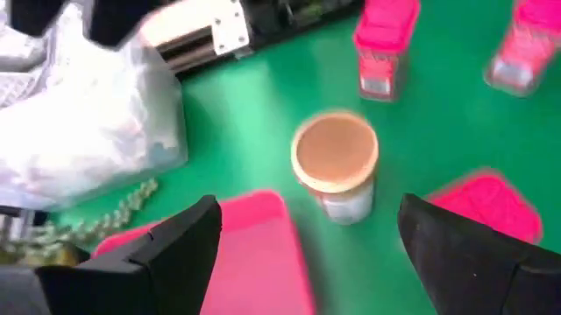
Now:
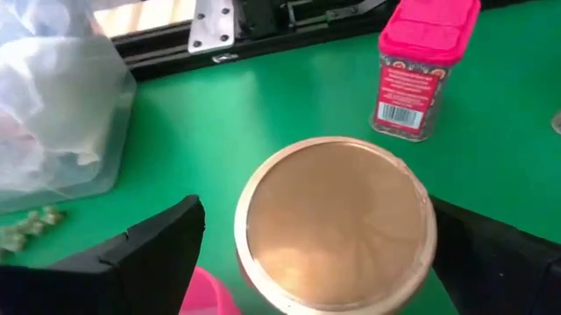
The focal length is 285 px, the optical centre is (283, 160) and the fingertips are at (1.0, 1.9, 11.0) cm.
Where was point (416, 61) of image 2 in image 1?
[379, 53]
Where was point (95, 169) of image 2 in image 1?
[175, 150]
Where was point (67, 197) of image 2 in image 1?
[161, 171]
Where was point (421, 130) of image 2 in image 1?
[391, 95]
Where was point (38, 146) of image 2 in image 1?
[144, 140]
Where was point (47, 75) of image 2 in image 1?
[145, 94]
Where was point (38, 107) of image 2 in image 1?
[145, 115]
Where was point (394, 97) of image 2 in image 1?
[370, 75]
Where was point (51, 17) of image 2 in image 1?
[134, 52]
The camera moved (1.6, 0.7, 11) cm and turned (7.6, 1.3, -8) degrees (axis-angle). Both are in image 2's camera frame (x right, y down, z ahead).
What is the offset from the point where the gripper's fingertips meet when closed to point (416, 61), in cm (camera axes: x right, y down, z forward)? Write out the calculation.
In image 1: (379, 53)
Lens distortion: small
Without the rotation = (379, 53) rotated by (-7.6, -1.3, 8) degrees = (379, 108)
Disparity in y = 108 - 61 = 47 px
Pixels from centre = 108 - 160 = -52 px
Depth = (focal length * move down - pixels from centre * move ahead) / disparity = (285 * 0.7 - (-52) * 11) / 47 = (199.5 - (-572)) / 47 = 771.5 / 47 = 16.4 cm
Right of the camera ≈ 7.8 cm
Down from the camera ≈ -5.8 cm
Offset = (right, down, depth) - fingertips = (7.8, -5.8, 16.4) - (1.0, 1.9, 11.0) = (6.8, -7.7, 5.4) cm
Between the fingers? no
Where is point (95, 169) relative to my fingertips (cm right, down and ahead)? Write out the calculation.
In image 1: (175, 150)
Lens distortion: small
Without the rotation = (175, 150) rotated by (-7.6, -1.3, 8) degrees = (167, 172)
Disparity in x = 167 - 95 = 72 px
Pixels from centre = 167 - 283 = -116 px
Depth = (focal length * move right - pixels from centre * move ahead) / disparity = (285 * 1.6 - (-116) * 11) / 72 = (456 - (-1276)) / 72 = 1732 / 72 = 24.1 cm
Right of the camera ≈ -16.1 cm
Down from the camera ≈ 0.8 cm
Offset = (right, down, depth) - fingertips = (-16.1, 0.8, 24.1) - (1.0, 1.9, 11.0) = (-17.1, -1.1, 13.1) cm
Between the fingers? no
